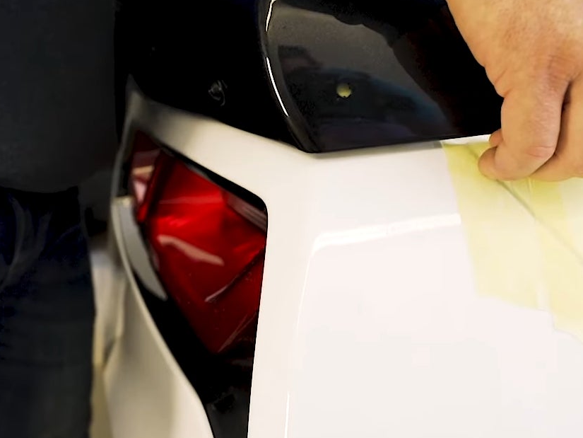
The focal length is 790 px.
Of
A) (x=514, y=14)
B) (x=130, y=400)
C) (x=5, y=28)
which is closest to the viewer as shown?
(x=514, y=14)

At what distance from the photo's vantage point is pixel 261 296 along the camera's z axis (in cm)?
43

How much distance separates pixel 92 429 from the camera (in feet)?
3.76

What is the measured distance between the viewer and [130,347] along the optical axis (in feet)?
2.34

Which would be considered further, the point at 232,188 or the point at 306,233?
the point at 232,188

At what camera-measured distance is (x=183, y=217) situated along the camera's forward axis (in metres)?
0.62

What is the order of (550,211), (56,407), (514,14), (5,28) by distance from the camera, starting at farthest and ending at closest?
(56,407), (5,28), (550,211), (514,14)

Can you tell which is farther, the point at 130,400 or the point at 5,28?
the point at 130,400

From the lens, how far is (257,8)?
0.43m

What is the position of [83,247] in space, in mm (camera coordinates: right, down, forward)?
(-219, 29, 848)

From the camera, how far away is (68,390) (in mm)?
850

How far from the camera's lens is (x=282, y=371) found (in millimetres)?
401

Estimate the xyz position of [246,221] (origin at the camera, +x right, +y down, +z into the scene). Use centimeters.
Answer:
(-3, 0, 52)

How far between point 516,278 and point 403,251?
66mm

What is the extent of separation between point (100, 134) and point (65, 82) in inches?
3.2

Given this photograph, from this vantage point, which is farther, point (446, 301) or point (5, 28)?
point (5, 28)

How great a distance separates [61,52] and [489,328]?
1.20 ft

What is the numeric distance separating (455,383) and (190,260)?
0.86 ft

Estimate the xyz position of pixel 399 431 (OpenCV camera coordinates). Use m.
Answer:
(0.06, 0.11, 0.41)

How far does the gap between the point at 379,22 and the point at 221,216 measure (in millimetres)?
193

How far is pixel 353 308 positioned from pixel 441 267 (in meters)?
0.05

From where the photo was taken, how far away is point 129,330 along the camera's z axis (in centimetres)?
73

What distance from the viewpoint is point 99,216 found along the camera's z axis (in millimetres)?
1131
